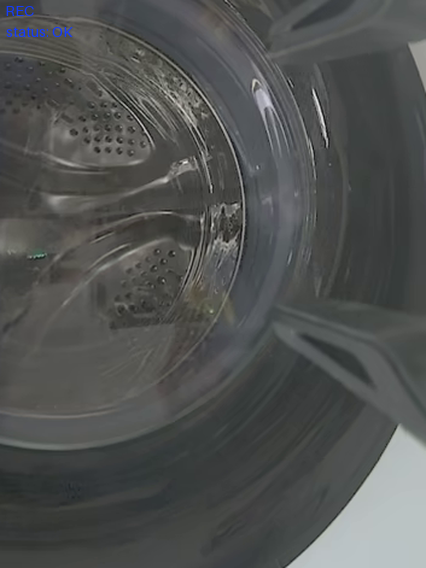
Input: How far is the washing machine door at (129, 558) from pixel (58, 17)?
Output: 322 millimeters
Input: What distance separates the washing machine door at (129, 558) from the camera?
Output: 350 millimeters
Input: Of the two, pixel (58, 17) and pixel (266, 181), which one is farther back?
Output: pixel (266, 181)
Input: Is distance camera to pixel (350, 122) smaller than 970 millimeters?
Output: yes
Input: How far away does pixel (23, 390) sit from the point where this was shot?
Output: 367 millimeters
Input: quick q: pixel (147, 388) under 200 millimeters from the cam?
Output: no
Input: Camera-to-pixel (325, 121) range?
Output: 407 millimeters
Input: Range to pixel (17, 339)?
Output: 373 millimeters
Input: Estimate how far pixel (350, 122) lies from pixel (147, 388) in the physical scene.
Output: 226 millimeters
